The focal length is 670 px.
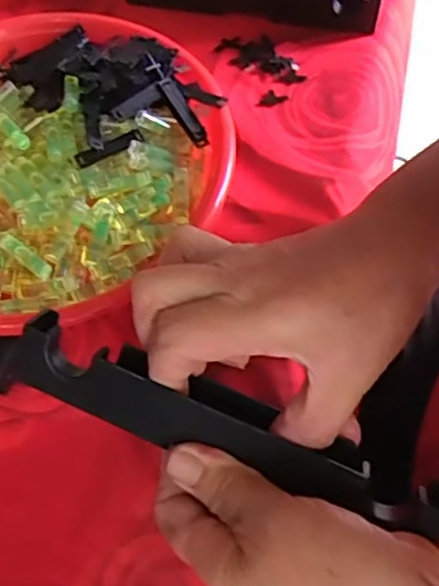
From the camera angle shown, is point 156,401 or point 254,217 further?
point 254,217

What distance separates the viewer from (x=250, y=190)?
438mm

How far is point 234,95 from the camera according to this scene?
0.486m

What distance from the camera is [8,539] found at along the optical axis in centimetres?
33.7

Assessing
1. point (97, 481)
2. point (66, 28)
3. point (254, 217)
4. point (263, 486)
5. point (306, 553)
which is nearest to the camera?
point (306, 553)

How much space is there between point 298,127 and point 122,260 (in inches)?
6.34

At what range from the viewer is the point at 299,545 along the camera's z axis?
244 mm

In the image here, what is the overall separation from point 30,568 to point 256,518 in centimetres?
13.9

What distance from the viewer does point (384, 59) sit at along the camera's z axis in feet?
1.665

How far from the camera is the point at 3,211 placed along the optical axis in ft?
1.392

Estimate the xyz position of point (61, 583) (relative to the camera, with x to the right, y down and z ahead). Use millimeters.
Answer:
(-78, 142, 327)

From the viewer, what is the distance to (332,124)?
468 mm

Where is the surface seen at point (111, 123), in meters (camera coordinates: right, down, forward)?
(-0.071, -0.112, 0.437)

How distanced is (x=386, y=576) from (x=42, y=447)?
19.7 cm

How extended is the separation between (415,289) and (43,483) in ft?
0.694

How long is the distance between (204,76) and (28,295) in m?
0.191

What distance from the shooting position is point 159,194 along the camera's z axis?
422 millimetres

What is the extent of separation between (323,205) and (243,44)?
156 millimetres

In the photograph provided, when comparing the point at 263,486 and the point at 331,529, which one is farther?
the point at 263,486

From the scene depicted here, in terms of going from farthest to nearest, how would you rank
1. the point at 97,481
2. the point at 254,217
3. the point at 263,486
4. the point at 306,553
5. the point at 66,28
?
the point at 66,28 > the point at 254,217 > the point at 97,481 > the point at 263,486 > the point at 306,553

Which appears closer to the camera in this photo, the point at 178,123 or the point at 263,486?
the point at 263,486

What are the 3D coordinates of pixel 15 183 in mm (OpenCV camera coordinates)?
(-132, -71, 425)

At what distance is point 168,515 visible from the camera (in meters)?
0.297
